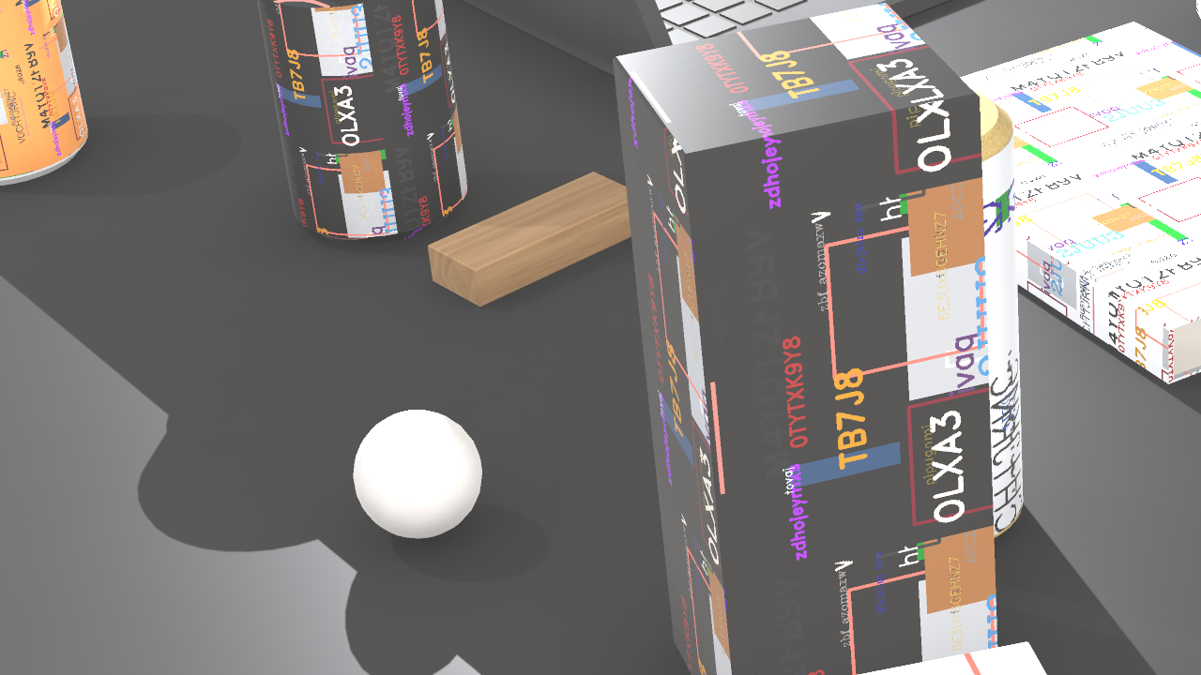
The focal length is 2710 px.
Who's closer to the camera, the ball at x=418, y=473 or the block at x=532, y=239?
ball
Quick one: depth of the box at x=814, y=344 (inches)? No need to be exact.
27
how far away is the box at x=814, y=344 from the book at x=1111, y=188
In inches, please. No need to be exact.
12
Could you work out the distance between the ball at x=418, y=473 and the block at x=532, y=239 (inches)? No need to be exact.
7
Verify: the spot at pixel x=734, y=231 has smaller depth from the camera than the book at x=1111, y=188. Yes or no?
Yes
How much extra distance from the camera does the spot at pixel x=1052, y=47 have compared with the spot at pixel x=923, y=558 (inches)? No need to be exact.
16
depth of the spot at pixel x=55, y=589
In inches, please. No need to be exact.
33
